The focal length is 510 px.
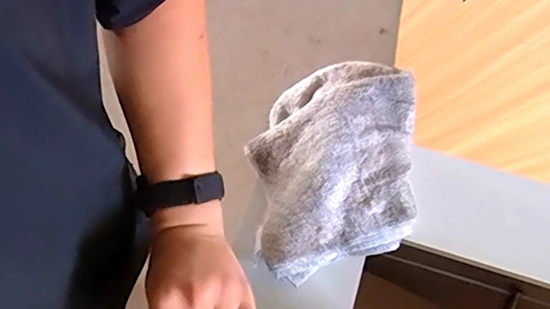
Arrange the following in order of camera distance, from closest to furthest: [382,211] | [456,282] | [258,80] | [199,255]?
[199,255] < [382,211] < [456,282] < [258,80]

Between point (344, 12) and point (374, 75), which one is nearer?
point (374, 75)

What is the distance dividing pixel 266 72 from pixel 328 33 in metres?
0.25

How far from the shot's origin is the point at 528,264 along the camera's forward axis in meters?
0.53

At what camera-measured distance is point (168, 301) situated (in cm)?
35.3

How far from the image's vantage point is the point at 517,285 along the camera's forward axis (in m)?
0.90

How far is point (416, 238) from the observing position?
54.7 centimetres

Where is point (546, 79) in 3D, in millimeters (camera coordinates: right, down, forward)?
(624, -172, 1175)

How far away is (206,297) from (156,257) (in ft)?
0.17

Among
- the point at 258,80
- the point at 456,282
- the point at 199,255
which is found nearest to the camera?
the point at 199,255

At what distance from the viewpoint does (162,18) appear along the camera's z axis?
40.0 centimetres

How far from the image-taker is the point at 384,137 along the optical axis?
1.736ft

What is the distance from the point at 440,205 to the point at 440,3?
1231 millimetres

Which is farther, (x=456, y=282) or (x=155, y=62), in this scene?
(x=456, y=282)

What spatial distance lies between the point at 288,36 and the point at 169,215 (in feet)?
4.65

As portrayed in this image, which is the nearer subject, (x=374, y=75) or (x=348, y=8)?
(x=374, y=75)

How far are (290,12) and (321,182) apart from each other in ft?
4.62

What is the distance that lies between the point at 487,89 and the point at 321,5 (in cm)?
70.5

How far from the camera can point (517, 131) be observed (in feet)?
3.83

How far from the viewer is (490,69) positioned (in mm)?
1366

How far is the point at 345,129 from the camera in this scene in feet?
1.69

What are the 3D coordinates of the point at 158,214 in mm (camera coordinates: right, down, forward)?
(-92, 47, 403)

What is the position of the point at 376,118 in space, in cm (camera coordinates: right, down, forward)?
(10.5, -3.7, 52.8)
